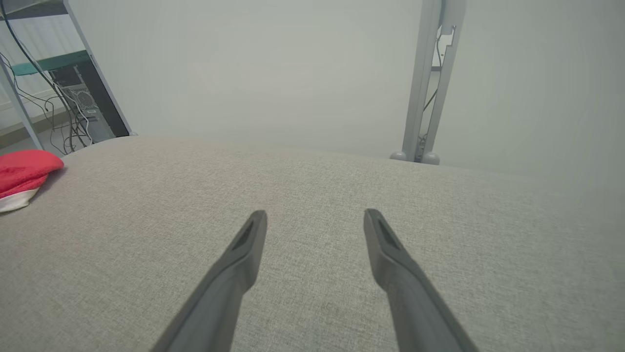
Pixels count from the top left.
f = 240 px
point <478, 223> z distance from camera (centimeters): 21.3
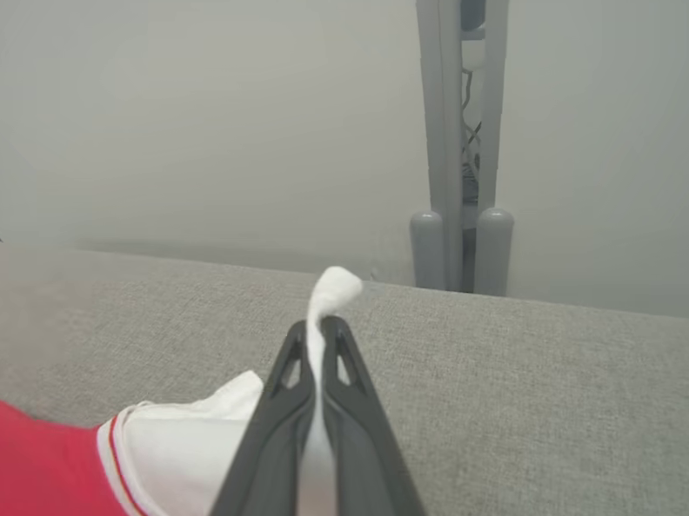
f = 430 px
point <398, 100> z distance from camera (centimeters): 36.5
